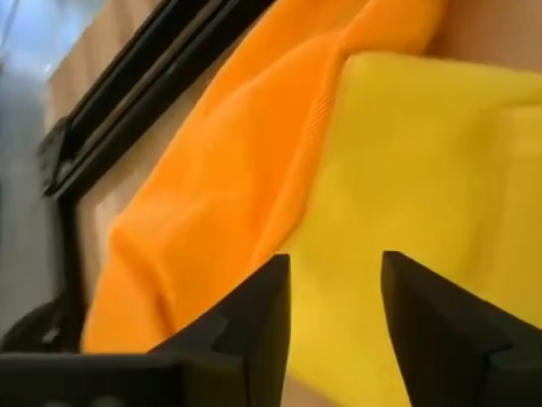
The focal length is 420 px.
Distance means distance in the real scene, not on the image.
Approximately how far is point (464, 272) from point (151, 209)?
216 mm

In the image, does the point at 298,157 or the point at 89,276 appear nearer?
the point at 298,157

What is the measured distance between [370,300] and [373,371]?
0.031 meters

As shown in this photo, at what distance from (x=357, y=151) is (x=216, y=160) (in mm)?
107

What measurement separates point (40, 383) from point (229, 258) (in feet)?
0.726

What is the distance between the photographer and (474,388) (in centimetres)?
6.0

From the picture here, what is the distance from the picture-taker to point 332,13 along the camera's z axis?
23.9 centimetres

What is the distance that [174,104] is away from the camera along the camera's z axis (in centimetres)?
34.1

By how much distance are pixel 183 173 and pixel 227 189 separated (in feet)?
0.160

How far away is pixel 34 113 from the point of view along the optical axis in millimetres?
2934

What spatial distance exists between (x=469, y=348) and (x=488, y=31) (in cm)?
17.5

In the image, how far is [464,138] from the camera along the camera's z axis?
0.171 m

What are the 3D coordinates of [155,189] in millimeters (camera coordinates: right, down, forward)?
(-86, -10, 318)

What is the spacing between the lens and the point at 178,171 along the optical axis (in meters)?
0.300

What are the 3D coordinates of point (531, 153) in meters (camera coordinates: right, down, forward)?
(0.102, -0.019, 0.157)

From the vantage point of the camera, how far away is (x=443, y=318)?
68 millimetres

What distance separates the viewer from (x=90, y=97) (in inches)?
15.79

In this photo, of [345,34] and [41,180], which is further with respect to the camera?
[41,180]

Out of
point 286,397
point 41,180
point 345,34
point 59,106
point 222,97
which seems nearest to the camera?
point 345,34

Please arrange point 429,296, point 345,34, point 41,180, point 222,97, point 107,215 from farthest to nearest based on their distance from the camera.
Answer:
point 41,180
point 107,215
point 222,97
point 345,34
point 429,296

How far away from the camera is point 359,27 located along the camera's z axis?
185 mm

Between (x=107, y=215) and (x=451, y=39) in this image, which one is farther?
(x=107, y=215)

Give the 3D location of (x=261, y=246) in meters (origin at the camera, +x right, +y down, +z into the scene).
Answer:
(-0.005, 0.024, 0.231)
